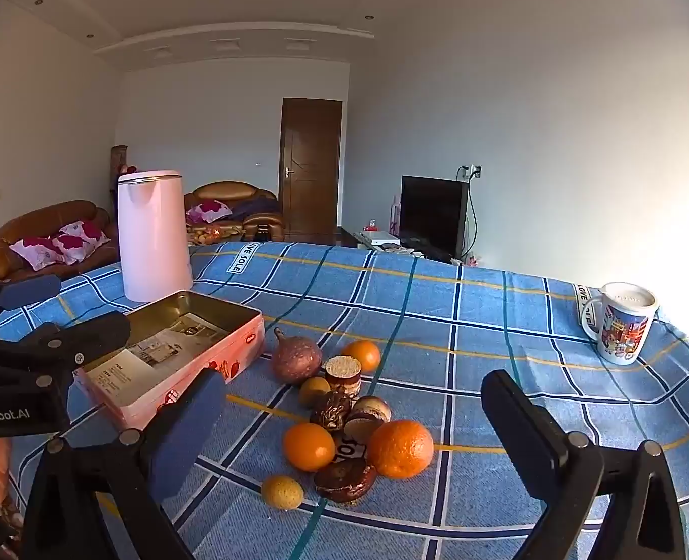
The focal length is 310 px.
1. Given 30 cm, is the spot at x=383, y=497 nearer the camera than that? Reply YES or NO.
YES
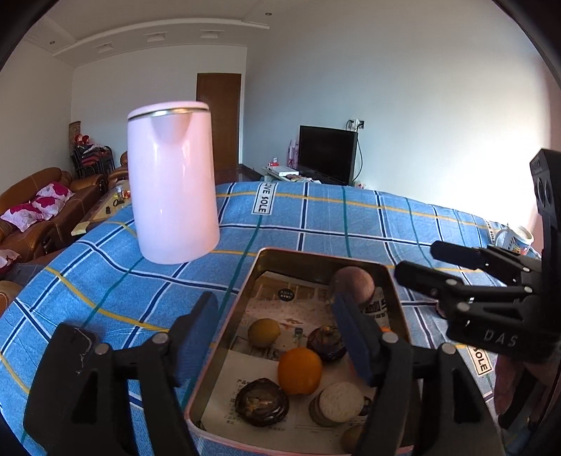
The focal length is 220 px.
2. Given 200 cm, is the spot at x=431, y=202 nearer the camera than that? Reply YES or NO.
YES
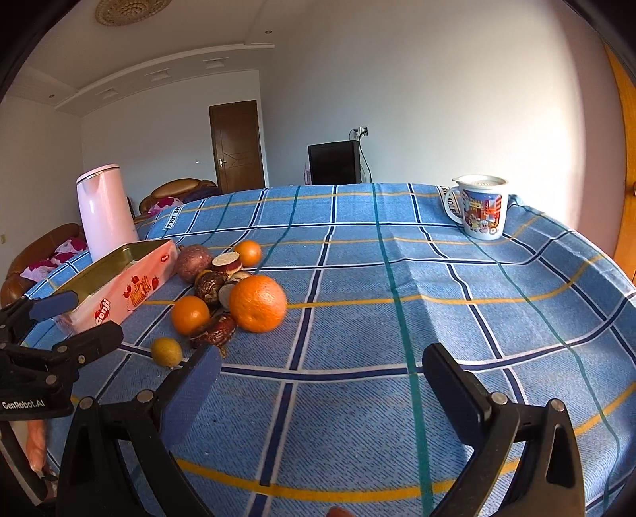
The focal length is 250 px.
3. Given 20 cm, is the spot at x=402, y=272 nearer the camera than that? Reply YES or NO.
NO
